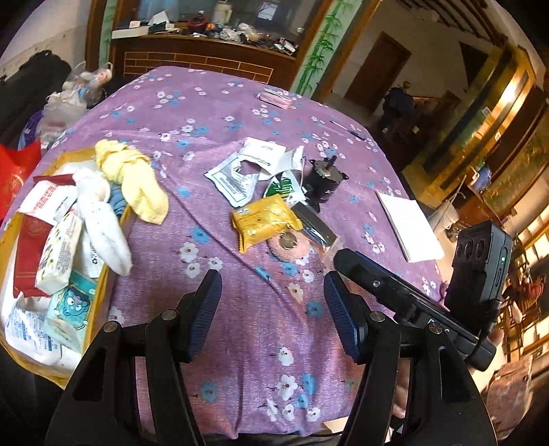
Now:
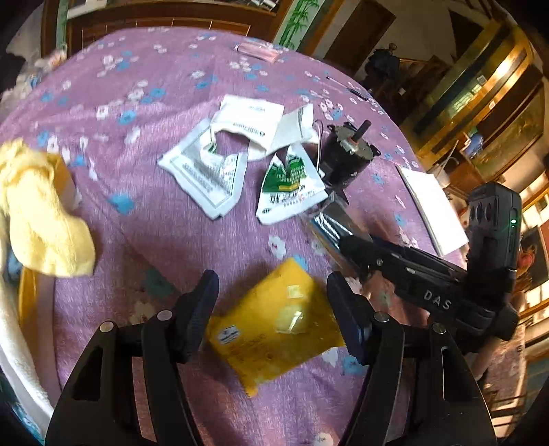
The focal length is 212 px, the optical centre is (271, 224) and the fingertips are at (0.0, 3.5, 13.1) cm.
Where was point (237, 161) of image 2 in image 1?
[251, 178]
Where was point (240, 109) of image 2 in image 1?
[256, 148]
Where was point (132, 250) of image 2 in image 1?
[187, 216]
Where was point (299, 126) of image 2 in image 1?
[291, 160]
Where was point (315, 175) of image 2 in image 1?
[299, 191]
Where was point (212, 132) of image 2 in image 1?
[238, 161]
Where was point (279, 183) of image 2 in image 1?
[275, 192]
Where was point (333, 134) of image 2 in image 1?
[313, 165]
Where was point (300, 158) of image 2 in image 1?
[289, 179]
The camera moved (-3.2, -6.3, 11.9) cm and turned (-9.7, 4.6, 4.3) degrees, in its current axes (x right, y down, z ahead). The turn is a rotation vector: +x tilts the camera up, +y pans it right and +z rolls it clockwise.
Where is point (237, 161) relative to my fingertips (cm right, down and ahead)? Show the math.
Same point in image 1: (251, 178)
Lens distortion: too large to triangulate
Depth by eye ≈ 16.6 cm
Right of the camera ≈ -2.8 cm
Down from the camera ≈ -5.2 cm
Offset = (right, down, depth) − fingertips = (-2.8, -5.2, 16.6) − (0.0, 3.5, 13.1) = (-2.8, -8.7, 3.5) cm
Would closing now pinch that exact spot? no
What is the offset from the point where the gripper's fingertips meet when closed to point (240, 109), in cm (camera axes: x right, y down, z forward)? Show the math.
Same point in image 1: (256, 148)
Lens distortion: too large to triangulate
Depth by eye ≈ 21.8 cm
Right of the camera ≈ -3.7 cm
Down from the camera ≈ -13.3 cm
Offset = (right, down, depth) − fingertips = (-3.7, -13.3, 21.8) − (0.0, 3.5, 13.1) = (-3.7, -16.8, 8.7) cm
Would closing now pinch that exact spot? no
